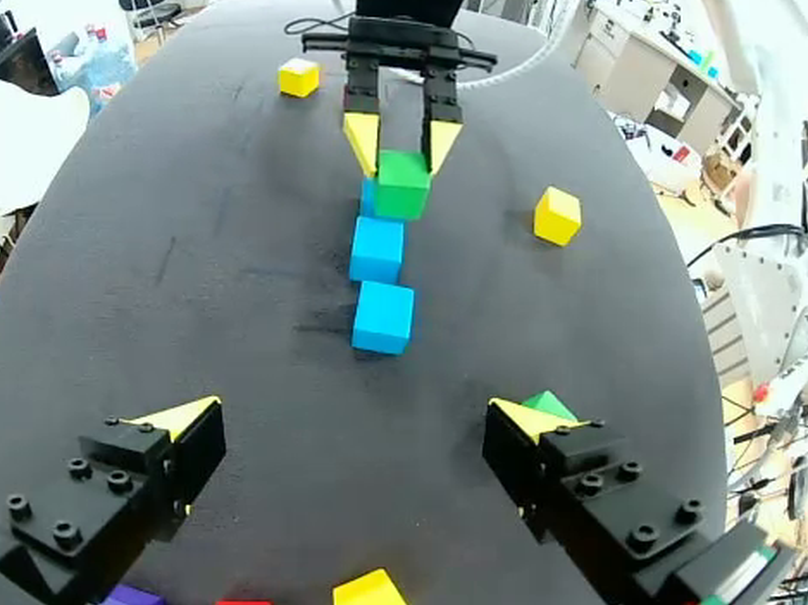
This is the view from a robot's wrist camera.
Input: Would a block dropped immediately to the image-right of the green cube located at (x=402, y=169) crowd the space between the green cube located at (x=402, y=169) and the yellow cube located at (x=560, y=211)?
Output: Yes.
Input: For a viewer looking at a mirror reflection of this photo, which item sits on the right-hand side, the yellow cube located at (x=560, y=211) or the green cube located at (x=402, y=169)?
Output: The green cube.
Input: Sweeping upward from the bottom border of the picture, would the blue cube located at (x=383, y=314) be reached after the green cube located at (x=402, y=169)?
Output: No.
